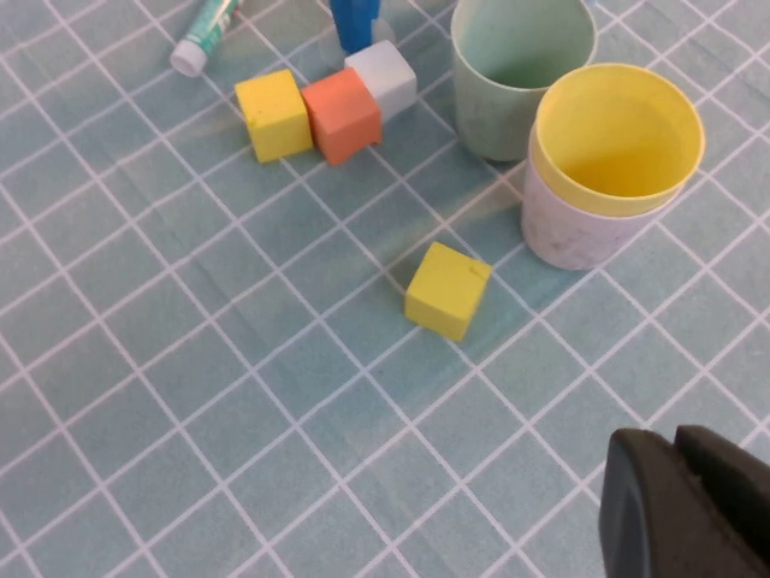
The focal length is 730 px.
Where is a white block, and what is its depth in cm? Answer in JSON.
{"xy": [386, 72], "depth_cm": 44.0}
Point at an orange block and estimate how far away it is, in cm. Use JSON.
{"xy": [345, 117], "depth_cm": 41.9}
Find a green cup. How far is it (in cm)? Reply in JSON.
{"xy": [514, 45], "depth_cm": 43.6}
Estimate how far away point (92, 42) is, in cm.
48.6
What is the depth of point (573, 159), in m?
0.407
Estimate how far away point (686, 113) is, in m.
0.346
